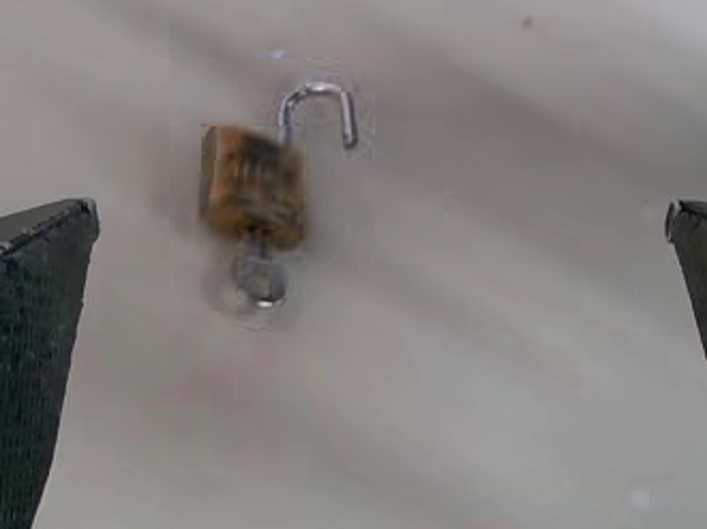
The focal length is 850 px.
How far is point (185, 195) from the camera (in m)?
0.174
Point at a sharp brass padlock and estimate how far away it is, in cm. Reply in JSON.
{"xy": [251, 172], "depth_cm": 18.0}
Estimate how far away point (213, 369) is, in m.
0.151
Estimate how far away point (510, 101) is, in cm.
24.6
